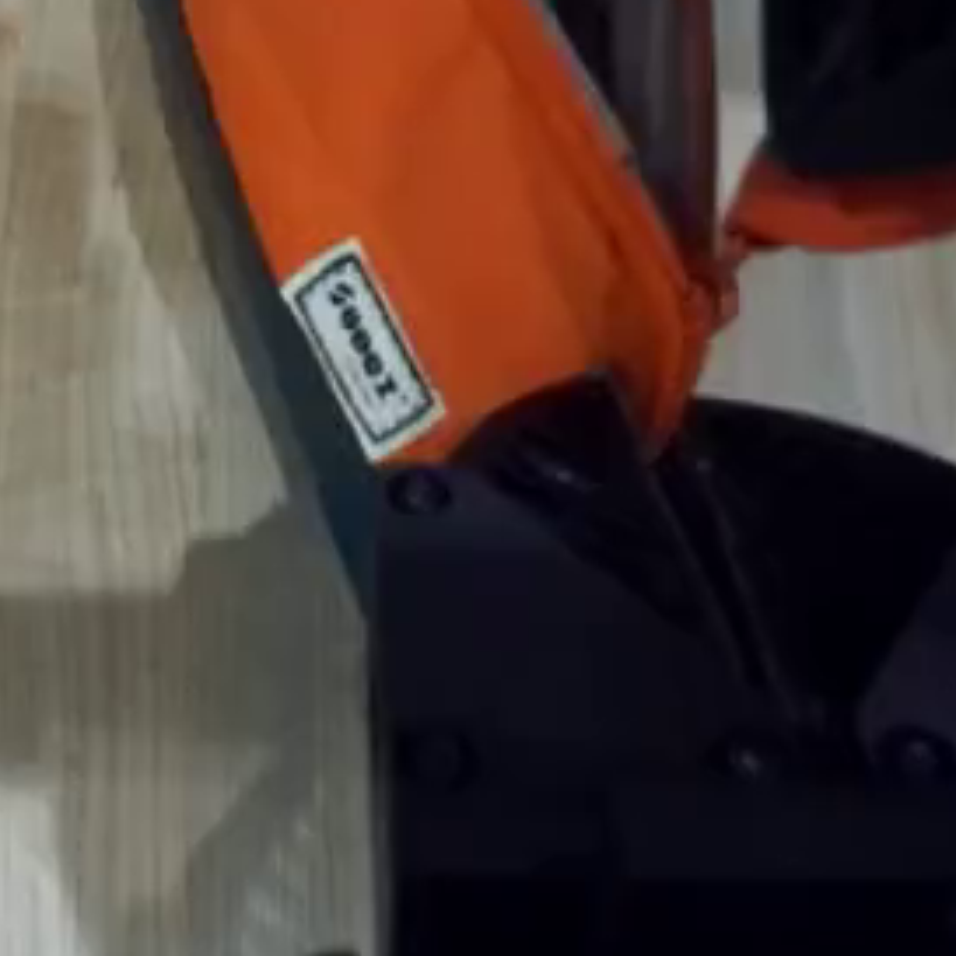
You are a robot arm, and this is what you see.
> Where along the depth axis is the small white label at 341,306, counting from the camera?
212 mm
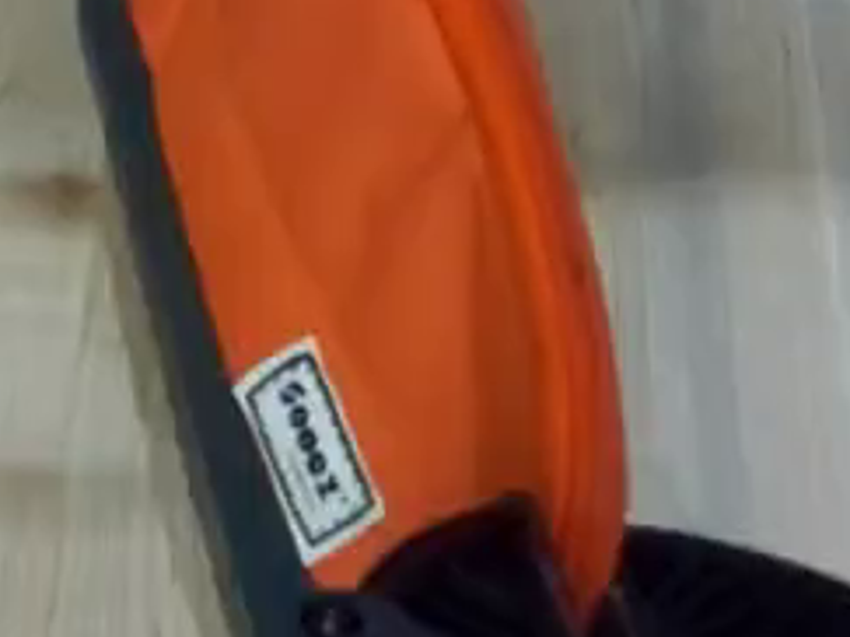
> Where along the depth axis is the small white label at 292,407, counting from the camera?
213 mm
